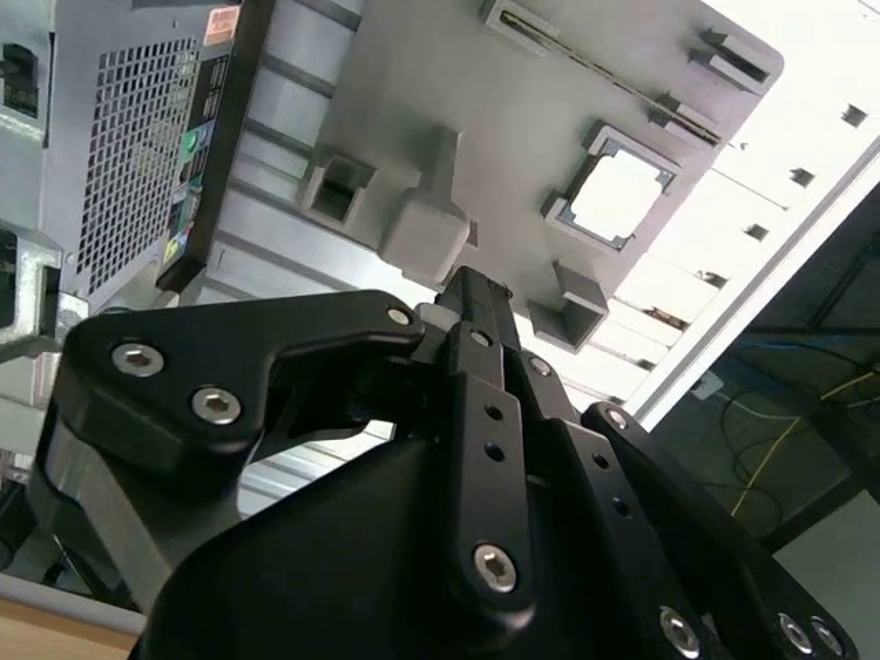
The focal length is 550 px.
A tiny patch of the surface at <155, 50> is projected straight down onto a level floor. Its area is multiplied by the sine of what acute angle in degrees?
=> About 1°.
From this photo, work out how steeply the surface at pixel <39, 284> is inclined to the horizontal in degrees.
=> About 2°.
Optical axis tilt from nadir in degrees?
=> About 33°.
